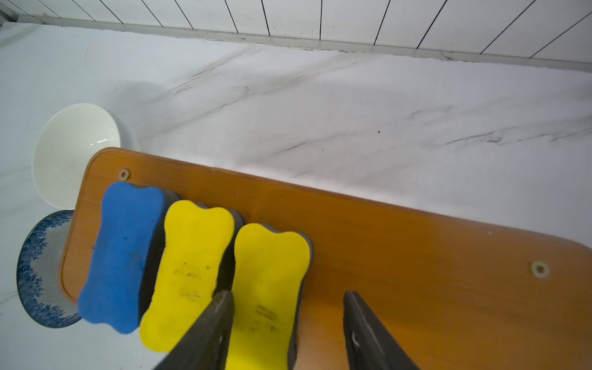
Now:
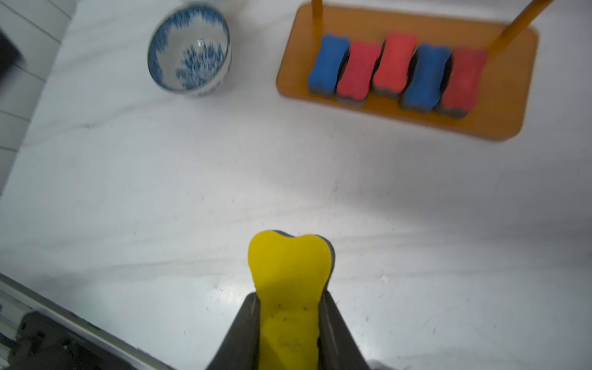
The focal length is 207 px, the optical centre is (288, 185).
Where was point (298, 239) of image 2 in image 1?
moved
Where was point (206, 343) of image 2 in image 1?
out of view
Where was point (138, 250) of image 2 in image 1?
out of view
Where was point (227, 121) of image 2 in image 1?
hidden
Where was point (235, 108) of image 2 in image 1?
hidden
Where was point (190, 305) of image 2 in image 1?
out of view
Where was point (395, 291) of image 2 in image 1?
out of view
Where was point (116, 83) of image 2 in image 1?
out of view
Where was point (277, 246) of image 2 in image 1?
moved
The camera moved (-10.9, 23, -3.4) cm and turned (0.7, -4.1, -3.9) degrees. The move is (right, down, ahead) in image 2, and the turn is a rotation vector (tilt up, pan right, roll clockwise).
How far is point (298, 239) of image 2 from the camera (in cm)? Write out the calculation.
In image 1: it moved, so can't triangulate
Estimated depth ≈ 8.8 cm
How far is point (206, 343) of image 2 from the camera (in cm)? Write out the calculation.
In image 1: out of view, so can't triangulate
Estimated depth ≈ 27.2 cm
